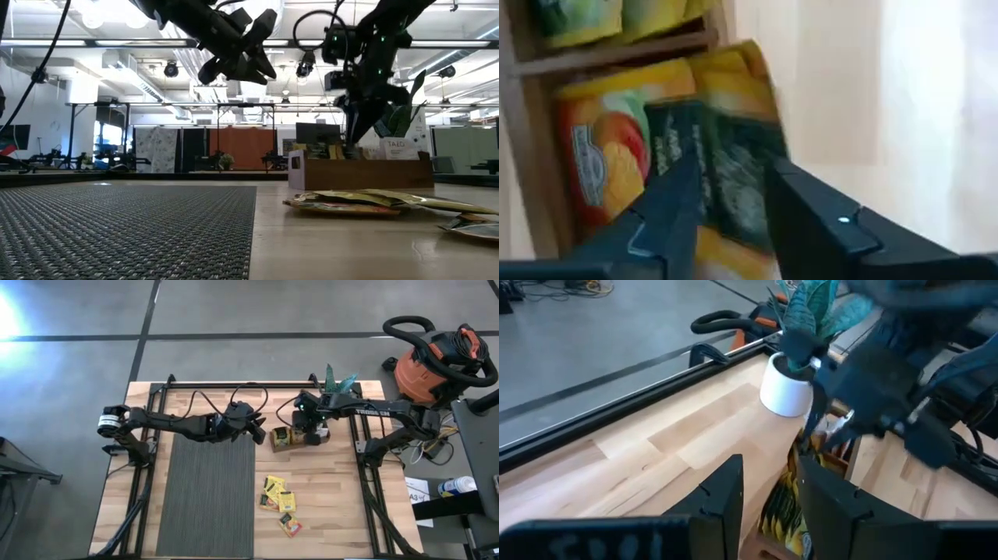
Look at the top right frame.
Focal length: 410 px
gap fingertips the yellow sachet seen at [733, 168]:
4 mm.
